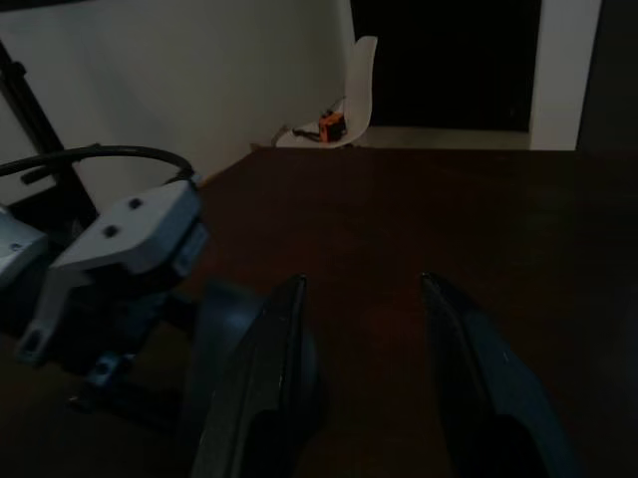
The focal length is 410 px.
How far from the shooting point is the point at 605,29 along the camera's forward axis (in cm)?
112.9

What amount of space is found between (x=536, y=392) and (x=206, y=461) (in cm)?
5.7

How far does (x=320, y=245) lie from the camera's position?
0.39 meters

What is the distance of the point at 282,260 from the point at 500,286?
18.6cm

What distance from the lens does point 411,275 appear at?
33.0cm

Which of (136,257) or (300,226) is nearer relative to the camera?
(136,257)

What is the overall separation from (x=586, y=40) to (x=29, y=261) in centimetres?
143.3

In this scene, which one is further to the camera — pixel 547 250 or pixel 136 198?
pixel 547 250

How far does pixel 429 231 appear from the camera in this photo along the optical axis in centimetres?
38.1

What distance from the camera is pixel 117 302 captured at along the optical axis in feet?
0.56

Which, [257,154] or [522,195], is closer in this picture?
[522,195]

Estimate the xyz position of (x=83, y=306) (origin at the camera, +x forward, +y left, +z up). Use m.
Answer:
(0.164, 0.097, -0.030)

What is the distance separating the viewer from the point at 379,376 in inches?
9.81

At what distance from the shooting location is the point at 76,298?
0.16 metres

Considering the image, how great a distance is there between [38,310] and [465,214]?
1.144 feet

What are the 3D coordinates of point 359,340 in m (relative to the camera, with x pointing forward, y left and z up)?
(0.278, -0.027, -0.074)

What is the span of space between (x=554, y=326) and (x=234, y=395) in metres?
0.26

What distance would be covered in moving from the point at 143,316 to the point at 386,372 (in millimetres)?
147

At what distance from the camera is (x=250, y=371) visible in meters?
0.07

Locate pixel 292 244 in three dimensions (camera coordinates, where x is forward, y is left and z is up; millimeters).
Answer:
(397, 27, -12)

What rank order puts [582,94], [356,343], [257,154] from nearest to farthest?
[356,343] → [257,154] → [582,94]

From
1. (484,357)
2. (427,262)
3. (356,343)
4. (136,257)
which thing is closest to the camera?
(484,357)

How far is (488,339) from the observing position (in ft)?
0.26
